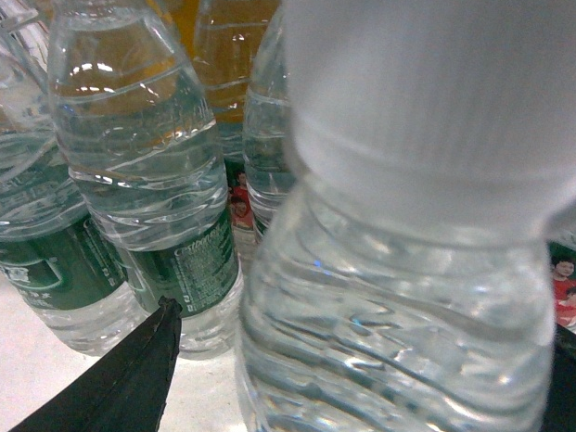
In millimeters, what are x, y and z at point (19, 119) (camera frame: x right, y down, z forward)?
(-100, -36, 139)

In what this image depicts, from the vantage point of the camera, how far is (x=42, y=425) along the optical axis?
0.06 m

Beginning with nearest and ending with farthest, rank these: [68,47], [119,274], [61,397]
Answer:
[61,397] < [68,47] < [119,274]

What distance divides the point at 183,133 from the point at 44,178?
0.06 meters

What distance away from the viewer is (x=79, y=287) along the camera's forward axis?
18.6cm

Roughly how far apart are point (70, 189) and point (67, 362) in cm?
14.2

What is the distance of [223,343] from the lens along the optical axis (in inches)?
8.96

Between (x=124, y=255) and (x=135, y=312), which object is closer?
(x=124, y=255)

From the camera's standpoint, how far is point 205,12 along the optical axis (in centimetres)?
17.1

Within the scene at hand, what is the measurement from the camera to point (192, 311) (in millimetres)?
189

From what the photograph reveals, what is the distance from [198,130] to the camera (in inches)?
5.53

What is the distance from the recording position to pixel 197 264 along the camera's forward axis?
170 mm

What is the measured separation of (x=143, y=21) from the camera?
0.12 m

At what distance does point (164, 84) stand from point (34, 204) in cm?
7.8

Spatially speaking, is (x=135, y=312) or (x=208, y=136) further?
(x=135, y=312)

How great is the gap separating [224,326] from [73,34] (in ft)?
0.52

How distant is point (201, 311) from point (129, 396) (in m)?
0.12

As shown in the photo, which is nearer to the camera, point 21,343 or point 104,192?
point 104,192

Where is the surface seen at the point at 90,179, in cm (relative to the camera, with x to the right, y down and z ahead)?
(-7.4, -1.4, 13.9)

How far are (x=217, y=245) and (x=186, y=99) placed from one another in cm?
6.8

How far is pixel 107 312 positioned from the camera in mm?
209

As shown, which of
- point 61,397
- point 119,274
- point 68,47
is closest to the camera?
point 61,397

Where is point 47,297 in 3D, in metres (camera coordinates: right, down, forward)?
(-0.121, 0.041, 0.186)
